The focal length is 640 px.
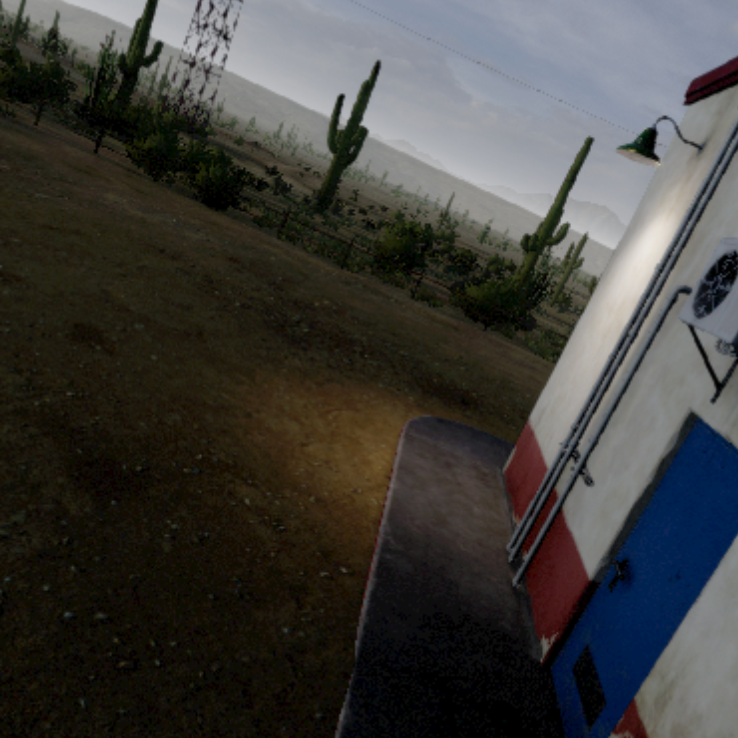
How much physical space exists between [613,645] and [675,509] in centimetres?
94

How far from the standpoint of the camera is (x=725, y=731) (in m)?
2.85

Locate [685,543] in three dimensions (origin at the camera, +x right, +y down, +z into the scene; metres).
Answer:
(1.85, 1.01, 3.84)

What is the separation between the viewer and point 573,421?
6.45 metres

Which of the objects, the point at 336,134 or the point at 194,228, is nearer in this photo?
the point at 194,228

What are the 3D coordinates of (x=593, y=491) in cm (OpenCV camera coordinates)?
(181, 98, 526)

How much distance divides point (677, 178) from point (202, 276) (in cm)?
791

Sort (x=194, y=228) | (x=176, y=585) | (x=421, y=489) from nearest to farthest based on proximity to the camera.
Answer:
(x=176, y=585) < (x=421, y=489) < (x=194, y=228)

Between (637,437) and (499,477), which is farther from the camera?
(499,477)

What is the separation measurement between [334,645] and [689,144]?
5870mm

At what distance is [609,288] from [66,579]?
19.7ft

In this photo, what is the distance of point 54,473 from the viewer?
456 centimetres

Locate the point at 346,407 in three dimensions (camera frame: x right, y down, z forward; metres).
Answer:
(-0.30, 0.49, 8.30)

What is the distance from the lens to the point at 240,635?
3.96 metres

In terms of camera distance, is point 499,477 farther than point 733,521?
Yes

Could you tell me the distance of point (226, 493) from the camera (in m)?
5.30

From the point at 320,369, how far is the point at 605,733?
6.11m

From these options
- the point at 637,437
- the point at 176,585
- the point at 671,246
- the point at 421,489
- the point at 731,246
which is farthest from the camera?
the point at 421,489

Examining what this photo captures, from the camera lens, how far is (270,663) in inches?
151

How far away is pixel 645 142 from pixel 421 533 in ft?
14.0

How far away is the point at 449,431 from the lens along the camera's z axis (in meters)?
8.96

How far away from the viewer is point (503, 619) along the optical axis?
206 inches

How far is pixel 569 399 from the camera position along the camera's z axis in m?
6.87
